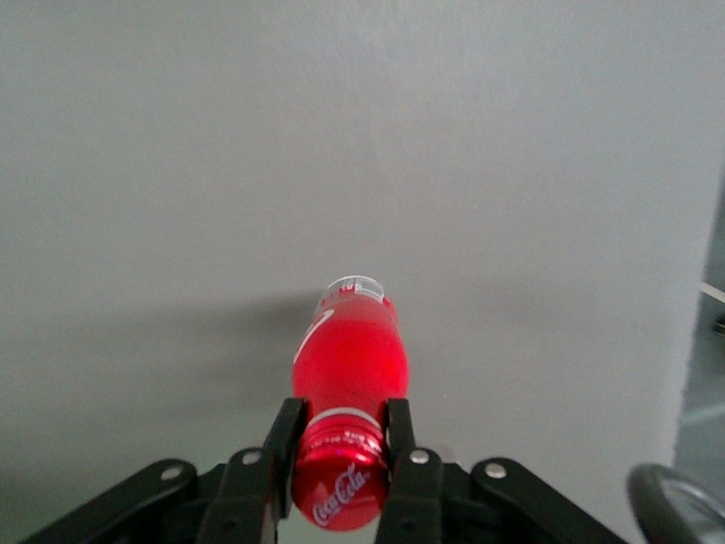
> Estimate the distance from the camera to the spot at pixel (406,41). Report lengths in centimeters. Number only.
39.8
> Depth reading at the spot at pixel (573,307)? Report lengths in centimeters. Number only.
48.9
> the spot at pixel (570,62) or the spot at pixel (373,342) nearer to camera
spot at pixel (373,342)
